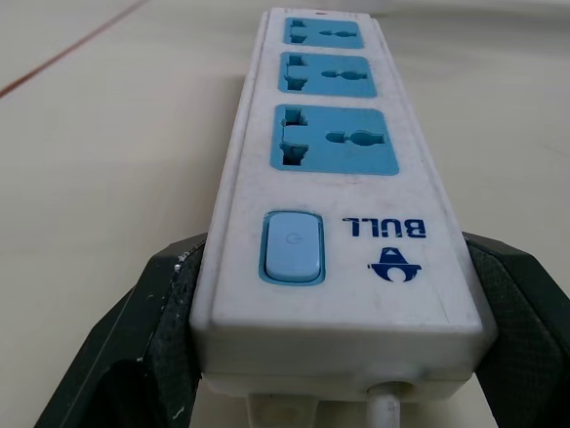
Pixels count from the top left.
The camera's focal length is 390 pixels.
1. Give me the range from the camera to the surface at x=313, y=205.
8.6 centimetres
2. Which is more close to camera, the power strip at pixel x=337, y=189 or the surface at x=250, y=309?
the surface at x=250, y=309
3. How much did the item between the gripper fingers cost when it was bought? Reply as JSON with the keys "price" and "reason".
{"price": null, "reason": "The price can't be told from the photo."}
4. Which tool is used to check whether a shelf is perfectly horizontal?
A spirit level
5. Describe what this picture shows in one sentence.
A white power strip with blue sockets and a blue switch sits between two dark gripper fingers above a pale surface.
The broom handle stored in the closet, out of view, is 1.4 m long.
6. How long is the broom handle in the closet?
The broom handle is 1.4 m long.
